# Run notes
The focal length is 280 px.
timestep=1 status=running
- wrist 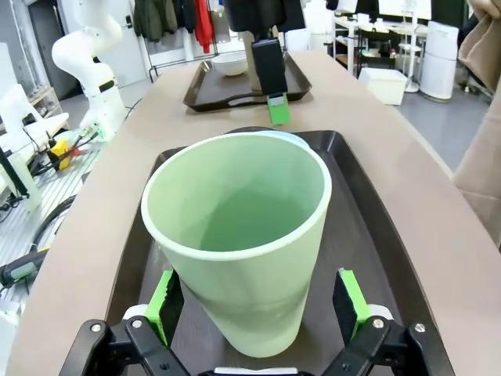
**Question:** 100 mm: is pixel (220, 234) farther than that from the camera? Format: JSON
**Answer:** {"estimate": true}

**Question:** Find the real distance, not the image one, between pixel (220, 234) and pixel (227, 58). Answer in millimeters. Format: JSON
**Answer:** {"estimate_mm": 712}

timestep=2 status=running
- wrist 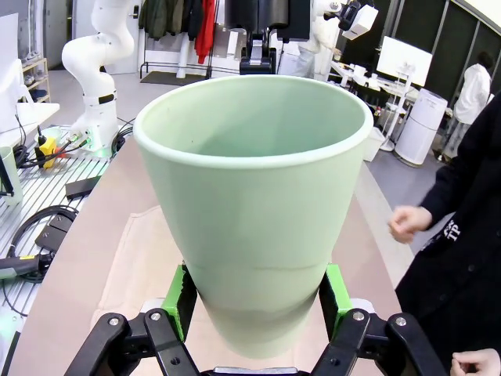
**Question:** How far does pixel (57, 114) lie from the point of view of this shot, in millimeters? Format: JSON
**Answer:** {"estimate_mm": 2538}

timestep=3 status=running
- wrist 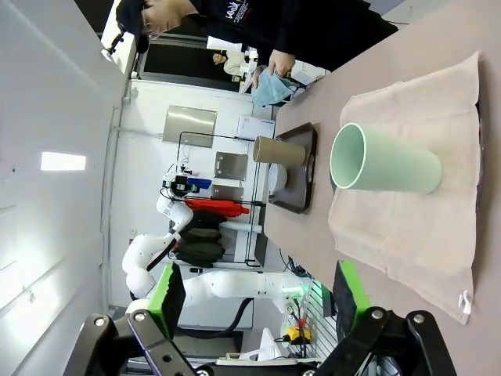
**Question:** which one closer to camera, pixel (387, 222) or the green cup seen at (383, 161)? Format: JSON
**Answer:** {"estimate": "green cup seen at (383, 161)"}

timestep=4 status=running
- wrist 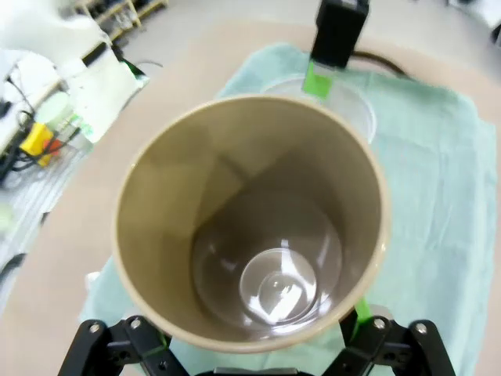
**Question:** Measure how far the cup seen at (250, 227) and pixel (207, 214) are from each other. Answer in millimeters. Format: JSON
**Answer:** {"estimate_mm": 27}

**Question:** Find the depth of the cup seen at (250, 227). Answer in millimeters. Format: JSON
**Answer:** {"estimate_mm": 154}

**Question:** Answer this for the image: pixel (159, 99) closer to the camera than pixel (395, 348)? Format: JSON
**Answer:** {"estimate": false}

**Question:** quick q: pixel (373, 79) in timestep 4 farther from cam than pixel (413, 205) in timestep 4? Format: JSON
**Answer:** {"estimate": true}

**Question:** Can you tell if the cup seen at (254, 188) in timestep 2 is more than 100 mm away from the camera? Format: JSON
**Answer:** {"estimate": false}

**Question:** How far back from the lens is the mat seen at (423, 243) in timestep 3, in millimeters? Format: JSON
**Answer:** {"estimate_mm": 372}

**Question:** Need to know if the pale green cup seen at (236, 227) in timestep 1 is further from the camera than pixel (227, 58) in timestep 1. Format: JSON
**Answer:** {"estimate": false}

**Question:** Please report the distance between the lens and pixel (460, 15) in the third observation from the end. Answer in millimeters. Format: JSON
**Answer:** {"estimate_mm": 2797}

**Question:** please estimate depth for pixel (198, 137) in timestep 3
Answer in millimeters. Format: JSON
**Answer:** {"estimate_mm": 4187}

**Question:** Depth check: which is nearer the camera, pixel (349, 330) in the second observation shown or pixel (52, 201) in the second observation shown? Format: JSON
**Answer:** {"estimate": "pixel (349, 330) in the second observation shown"}

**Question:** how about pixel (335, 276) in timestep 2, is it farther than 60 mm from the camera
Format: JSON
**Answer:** {"estimate": true}

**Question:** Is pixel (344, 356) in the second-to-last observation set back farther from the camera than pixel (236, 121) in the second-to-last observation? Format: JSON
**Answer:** {"estimate": false}

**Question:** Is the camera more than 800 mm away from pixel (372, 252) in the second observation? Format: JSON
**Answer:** {"estimate": false}

